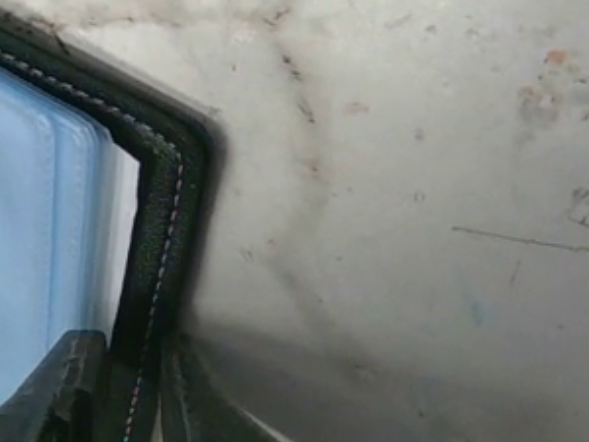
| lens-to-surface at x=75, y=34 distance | 5 inches |
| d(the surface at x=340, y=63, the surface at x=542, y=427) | 2 inches |
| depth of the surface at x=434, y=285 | 5 inches |
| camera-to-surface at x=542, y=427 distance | 5 inches |
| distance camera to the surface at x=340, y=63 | 4 inches |
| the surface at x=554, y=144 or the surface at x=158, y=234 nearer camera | The surface at x=554, y=144 |
